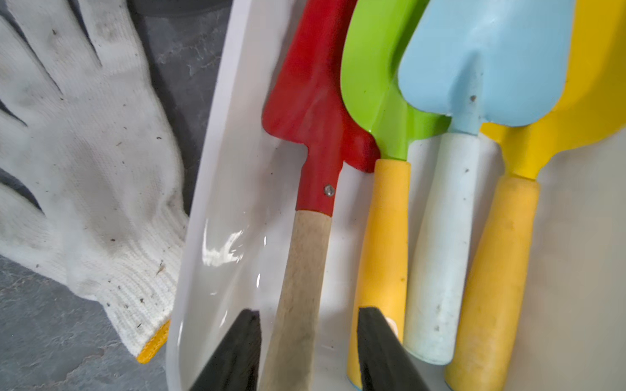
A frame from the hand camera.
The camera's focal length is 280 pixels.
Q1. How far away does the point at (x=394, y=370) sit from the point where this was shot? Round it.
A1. About 7 centimeters from the camera.

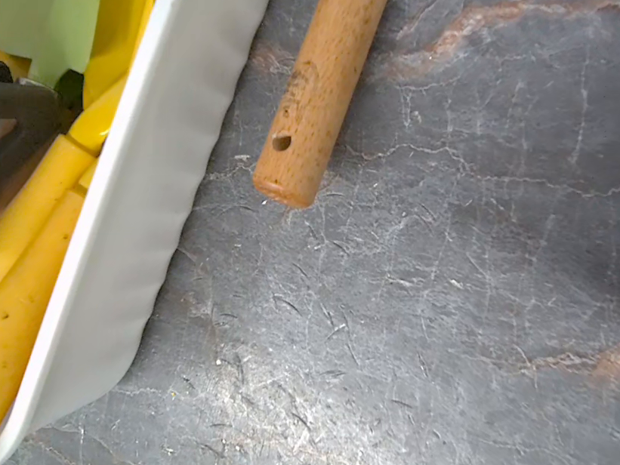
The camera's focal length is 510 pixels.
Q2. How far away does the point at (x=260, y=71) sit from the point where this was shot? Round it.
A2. About 21 centimeters from the camera.

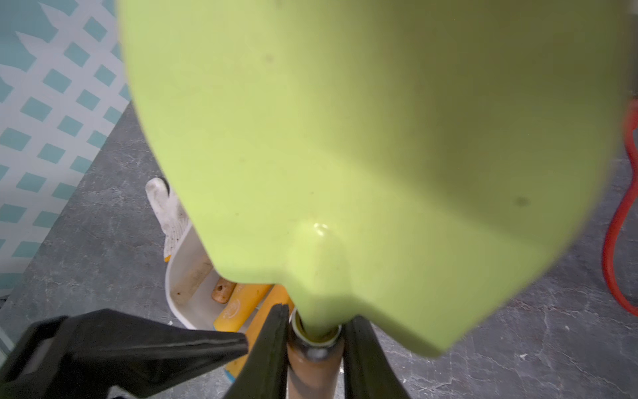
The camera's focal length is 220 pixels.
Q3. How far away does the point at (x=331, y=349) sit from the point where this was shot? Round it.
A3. About 7 centimeters from the camera.

